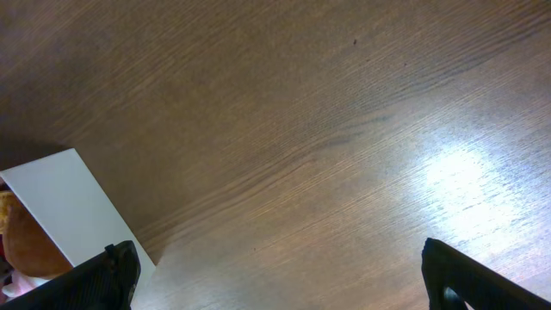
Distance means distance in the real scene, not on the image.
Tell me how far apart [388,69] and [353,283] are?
0.278 metres

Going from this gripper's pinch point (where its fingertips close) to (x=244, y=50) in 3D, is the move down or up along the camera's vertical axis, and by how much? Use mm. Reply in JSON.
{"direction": "up", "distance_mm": 148}

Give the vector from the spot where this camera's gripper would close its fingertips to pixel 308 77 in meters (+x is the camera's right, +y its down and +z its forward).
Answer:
(0.039, -0.120, 0.213)

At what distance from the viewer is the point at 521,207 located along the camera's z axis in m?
0.337

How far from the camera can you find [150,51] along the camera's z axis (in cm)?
30.8

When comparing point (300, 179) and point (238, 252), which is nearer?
point (300, 179)

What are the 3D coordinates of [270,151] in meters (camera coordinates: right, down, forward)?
(-0.003, -0.003, 0.332)

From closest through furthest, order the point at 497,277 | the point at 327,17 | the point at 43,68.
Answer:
the point at 497,277 → the point at 327,17 → the point at 43,68

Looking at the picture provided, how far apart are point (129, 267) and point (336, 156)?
0.271 m

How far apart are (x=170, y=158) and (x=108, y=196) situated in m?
0.099

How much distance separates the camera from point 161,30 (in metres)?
0.302

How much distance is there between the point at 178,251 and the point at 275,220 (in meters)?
0.139

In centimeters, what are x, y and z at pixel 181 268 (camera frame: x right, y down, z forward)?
(-12.6, 15.6, 38.0)

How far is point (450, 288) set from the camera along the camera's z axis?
0.261 feet

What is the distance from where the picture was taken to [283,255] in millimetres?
368

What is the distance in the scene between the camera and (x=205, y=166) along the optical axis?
340 mm

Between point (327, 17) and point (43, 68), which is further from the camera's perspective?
point (43, 68)

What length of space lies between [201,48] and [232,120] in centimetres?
8.5

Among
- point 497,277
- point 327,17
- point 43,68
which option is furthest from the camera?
point 43,68

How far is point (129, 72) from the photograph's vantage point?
0.315 m

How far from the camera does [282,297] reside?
1.267 feet

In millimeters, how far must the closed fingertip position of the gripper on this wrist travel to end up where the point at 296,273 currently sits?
308

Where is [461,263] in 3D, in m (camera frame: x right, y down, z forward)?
(0.051, 0.030, 0.075)

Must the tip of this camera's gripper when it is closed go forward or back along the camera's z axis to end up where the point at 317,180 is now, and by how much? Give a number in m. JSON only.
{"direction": "forward", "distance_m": 0.244}

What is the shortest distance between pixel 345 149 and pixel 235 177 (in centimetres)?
13.6

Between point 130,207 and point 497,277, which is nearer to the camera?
point 497,277

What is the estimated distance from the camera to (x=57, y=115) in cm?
33.2
